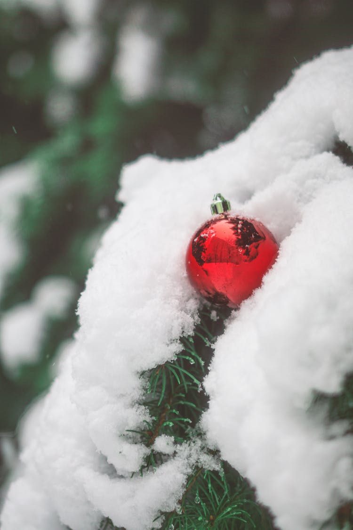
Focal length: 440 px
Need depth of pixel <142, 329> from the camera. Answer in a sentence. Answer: In camera coordinates, pixel <142, 329> has a depth of 27.6cm.
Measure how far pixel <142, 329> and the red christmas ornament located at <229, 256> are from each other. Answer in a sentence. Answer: Measured in 3D, the distance from pixel <142, 329> to the red christmas ornament located at <229, 256> is 7.1cm.
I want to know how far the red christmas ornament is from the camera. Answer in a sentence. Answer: The distance from the camera to the red christmas ornament is 27.6cm.
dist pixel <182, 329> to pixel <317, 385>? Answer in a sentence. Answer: Measured point to point, pixel <182, 329> and pixel <317, 385> are 9.1cm apart.
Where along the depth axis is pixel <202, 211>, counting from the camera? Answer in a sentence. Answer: From where the picture was taken, pixel <202, 211> is about 31.5cm away.
